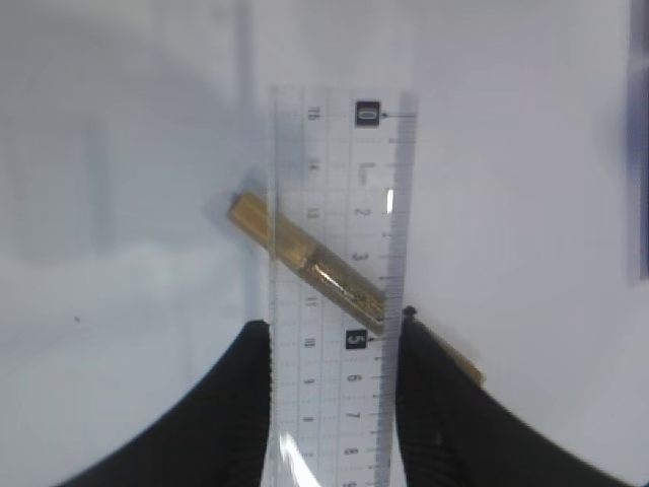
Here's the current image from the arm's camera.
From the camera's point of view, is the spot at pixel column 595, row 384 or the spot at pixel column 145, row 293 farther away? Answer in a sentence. The spot at pixel column 595, row 384 is further away.
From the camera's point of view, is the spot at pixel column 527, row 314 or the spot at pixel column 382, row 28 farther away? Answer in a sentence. The spot at pixel column 527, row 314 is further away.
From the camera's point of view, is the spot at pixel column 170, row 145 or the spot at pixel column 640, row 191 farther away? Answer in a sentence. The spot at pixel column 640, row 191 is further away.
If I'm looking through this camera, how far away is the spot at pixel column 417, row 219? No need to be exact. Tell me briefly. Approximately 8 inches.
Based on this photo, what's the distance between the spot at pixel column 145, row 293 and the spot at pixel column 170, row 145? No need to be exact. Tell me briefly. 2 inches or so.
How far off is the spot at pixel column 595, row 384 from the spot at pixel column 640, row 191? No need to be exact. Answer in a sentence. It's about 4 inches.
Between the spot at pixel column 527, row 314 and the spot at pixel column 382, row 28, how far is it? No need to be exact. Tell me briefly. About 5 inches.
